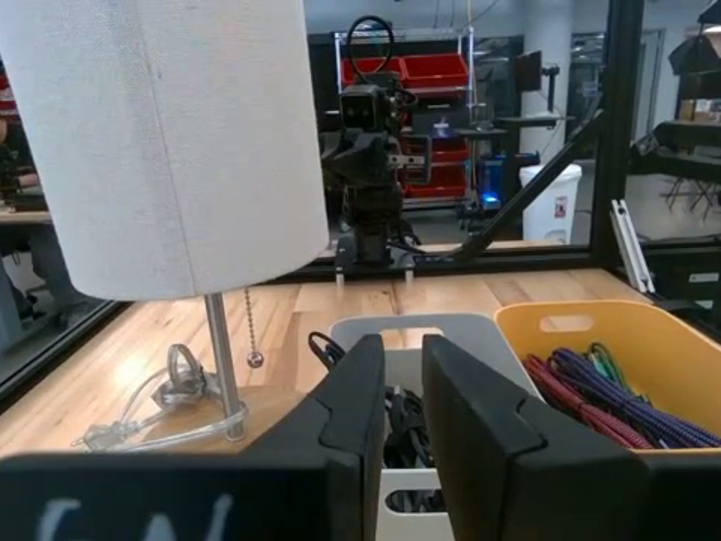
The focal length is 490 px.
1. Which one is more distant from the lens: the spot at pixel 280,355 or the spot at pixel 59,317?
spot at pixel 59,317
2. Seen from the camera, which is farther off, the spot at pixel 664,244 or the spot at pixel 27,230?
spot at pixel 27,230
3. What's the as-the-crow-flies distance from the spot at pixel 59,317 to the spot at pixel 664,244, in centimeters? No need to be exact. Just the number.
321
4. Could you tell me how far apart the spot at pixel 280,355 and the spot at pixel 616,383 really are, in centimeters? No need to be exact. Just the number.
35
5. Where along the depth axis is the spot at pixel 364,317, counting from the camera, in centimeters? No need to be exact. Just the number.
43
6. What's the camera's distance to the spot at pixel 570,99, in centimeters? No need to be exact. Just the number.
423
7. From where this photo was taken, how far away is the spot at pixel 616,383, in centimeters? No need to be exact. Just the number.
36
